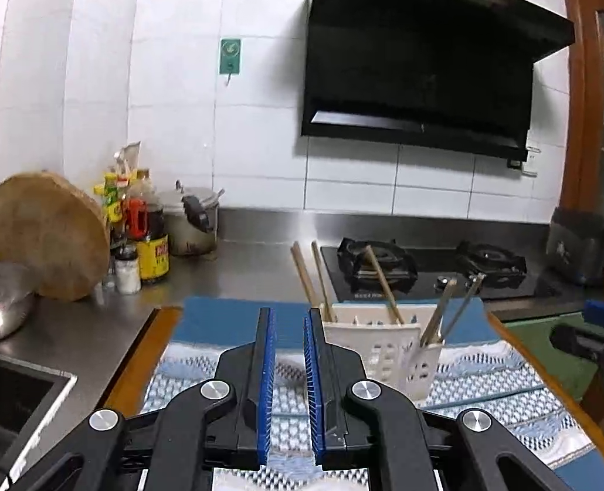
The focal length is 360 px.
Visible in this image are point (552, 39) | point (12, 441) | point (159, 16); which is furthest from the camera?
point (159, 16)

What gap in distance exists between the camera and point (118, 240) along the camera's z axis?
80.7 centimetres

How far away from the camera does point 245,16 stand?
3.459 feet

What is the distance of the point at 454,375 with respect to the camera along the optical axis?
1.861 feet

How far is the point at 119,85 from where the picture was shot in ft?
3.353

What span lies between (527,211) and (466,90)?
2.034ft

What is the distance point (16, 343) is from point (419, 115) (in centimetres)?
132.4

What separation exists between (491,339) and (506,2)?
0.949 meters

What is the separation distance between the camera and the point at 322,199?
4.201 ft

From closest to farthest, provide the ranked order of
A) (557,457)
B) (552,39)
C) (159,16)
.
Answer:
(557,457), (552,39), (159,16)

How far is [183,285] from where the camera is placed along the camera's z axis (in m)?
0.891

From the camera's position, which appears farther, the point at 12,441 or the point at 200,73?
the point at 200,73

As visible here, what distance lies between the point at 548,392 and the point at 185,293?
0.821 meters

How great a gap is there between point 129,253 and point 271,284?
0.374 metres

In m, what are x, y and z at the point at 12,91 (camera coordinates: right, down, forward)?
(-0.780, -0.407, 0.674)

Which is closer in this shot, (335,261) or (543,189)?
(335,261)

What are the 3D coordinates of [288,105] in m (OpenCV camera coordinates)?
(-0.045, -0.473, 1.167)

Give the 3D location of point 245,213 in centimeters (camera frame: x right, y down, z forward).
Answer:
(-19.7, -11.0, 125.3)

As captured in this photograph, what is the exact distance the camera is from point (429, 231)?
1318 millimetres

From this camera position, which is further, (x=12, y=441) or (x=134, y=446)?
(x=12, y=441)

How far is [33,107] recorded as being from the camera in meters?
0.698

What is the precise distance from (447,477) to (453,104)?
50.61 inches

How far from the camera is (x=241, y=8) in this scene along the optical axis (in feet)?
3.424
